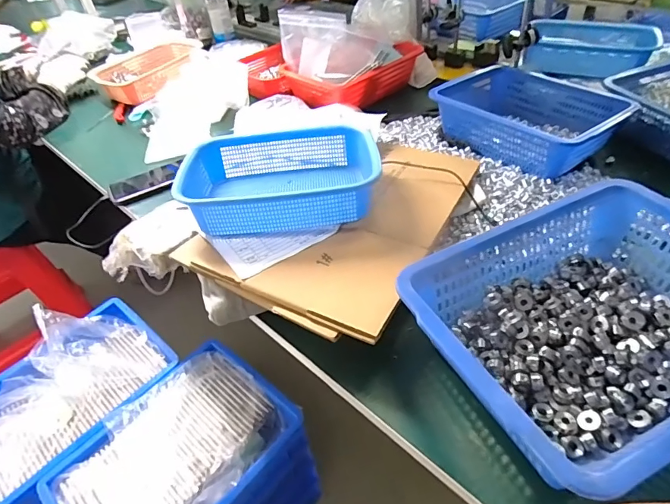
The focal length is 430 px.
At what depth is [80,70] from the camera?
1.183 metres

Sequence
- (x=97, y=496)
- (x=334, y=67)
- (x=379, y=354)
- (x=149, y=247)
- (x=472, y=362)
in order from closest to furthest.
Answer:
(x=472, y=362), (x=379, y=354), (x=149, y=247), (x=97, y=496), (x=334, y=67)

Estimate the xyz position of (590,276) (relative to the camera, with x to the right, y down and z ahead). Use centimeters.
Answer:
(32.5, 3.1, 54.9)

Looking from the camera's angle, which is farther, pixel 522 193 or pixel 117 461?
pixel 117 461

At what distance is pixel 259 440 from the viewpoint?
83.9cm

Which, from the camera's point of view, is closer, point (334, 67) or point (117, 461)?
point (117, 461)

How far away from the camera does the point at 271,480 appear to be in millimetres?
822

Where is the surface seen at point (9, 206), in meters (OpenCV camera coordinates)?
(-0.821, -0.114, 1.086)

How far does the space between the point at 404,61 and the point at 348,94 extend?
0.225 metres

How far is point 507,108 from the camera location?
0.937 meters

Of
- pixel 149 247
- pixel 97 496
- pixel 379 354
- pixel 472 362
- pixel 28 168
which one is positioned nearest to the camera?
pixel 472 362

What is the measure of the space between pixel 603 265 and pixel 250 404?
661mm

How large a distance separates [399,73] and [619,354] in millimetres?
854

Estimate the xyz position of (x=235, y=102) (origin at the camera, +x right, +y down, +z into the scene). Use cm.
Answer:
(-24.3, -36.5, 105.0)

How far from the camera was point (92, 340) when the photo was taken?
93.2 centimetres

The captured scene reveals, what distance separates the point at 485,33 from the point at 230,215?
1.017 metres

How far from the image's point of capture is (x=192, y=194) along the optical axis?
0.620 meters

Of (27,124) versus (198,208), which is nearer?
(198,208)

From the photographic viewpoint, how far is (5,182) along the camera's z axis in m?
1.070

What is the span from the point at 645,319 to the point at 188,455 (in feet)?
2.517

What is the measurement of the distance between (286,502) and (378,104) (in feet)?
3.220

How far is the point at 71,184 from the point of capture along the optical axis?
3.852 ft

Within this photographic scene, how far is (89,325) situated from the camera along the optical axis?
37.98 inches
